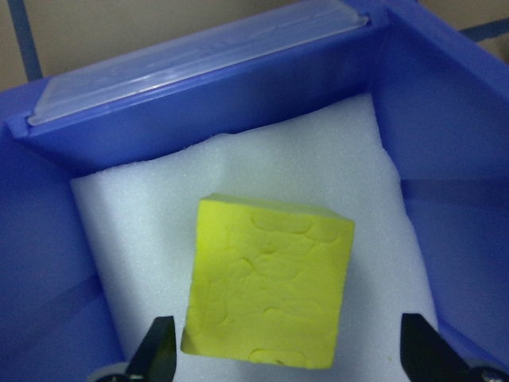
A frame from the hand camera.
Prompt: I'm about to grab the yellow block. How wide is it?
Response: Probably around 5.8 centimeters.

Prompt: From this vantage point, how far off is the yellow block?
Response: Looks like 14.1 centimeters.

